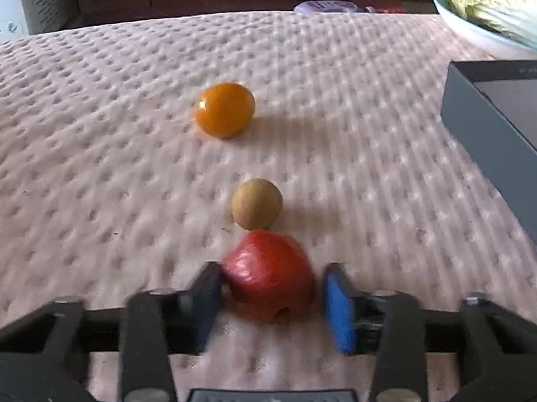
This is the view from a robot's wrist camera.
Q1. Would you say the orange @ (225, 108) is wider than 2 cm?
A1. Yes.

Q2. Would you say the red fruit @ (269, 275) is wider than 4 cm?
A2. No.

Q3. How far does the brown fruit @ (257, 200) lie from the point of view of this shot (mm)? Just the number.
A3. 191

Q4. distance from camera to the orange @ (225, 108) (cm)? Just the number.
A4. 24.4

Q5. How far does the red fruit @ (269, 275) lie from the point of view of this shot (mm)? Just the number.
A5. 144

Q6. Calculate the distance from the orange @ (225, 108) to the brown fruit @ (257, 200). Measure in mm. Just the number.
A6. 76

